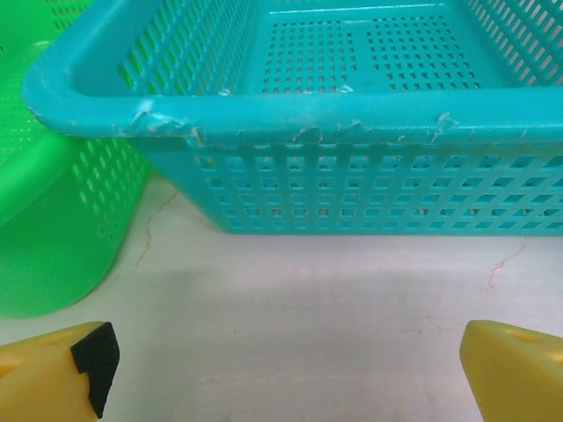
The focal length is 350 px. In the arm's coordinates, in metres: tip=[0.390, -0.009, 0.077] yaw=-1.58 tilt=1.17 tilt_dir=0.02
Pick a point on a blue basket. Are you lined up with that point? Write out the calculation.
Blue basket: pixel (300, 116)
Going straight down, the gripper lands at: (299, 397)
Error right in the image: about 0.008 m
Error up in the image: about 0.035 m
Image right, in the arm's axes = (cos(yaw), sin(yaw)) = (cos(-1.58), sin(-1.58)) = (-0.009, -1.000)
Image up, in the arm's axes = (-sin(yaw), cos(yaw)) = (1.000, -0.009)
Move = error right * image right + error up * image up = 0.008 * (-0.009, -1.000) + 0.035 * (1.000, -0.009) = (0.035, -0.008) m
New position = tip + move = (0.390, -0.009) + (0.035, -0.008) = (0.425, -0.017) m
Distance to move = sqrt(0.035^2 + (-0.008)^2) = 0.036 m
Lined up (within 0.02 m)? 0.036 >= 0.02, so no
